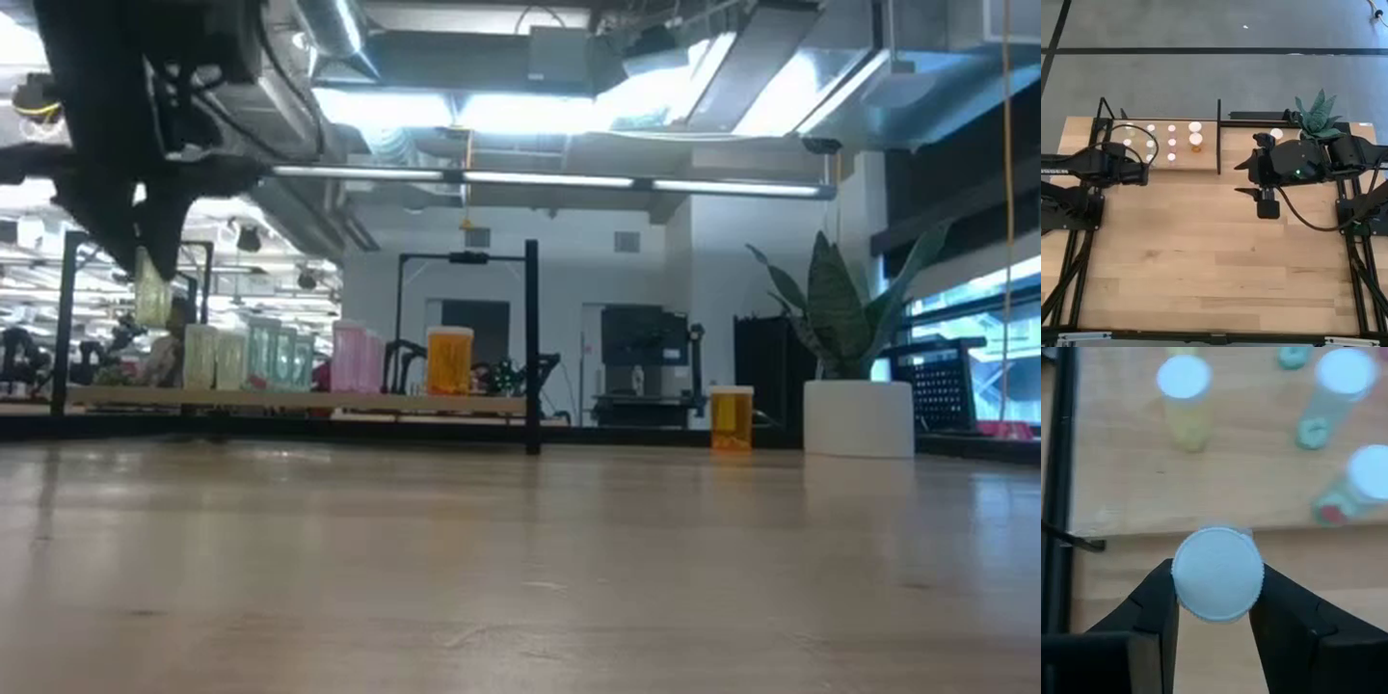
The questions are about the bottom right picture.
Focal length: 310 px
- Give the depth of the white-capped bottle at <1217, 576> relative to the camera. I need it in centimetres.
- approx. 9 centimetres
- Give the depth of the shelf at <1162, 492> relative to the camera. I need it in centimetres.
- approx. 21 centimetres
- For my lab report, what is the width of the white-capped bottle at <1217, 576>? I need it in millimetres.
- approx. 26 millimetres
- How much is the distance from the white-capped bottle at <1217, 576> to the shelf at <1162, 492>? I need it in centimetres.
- approx. 13 centimetres
